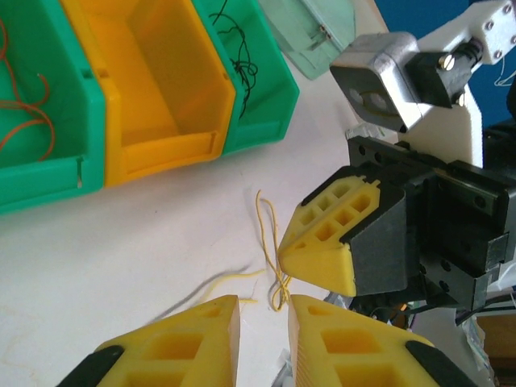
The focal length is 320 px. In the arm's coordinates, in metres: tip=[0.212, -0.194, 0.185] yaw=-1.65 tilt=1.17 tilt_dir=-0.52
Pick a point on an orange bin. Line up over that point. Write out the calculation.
Orange bin: at (161, 153)
Spot straight below the gripper: (74, 347)
Offset right in the image ~ 0.014 m
Offset up in the image ~ 0.136 m
Image right, in the arm's axes = (cos(yaw), sin(yaw)) = (cos(-1.65), sin(-1.65)) = (-0.079, -0.997)
Image up, in the arm's axes = (-sin(yaw), cos(yaw)) = (0.997, -0.079)
Move = offset right * image right + offset up * image up = 0.014 * (-0.079, -0.997) + 0.136 * (0.997, -0.079) = (0.134, -0.025) m
Target = tip + move = (0.212, -0.194) + (0.134, -0.025) = (0.346, -0.219) m
Distance to move = sqrt(0.134**2 + (-0.025)**2) = 0.136 m
Lined up before the move (within 0.02 m)? 0.136 >= 0.02, so no
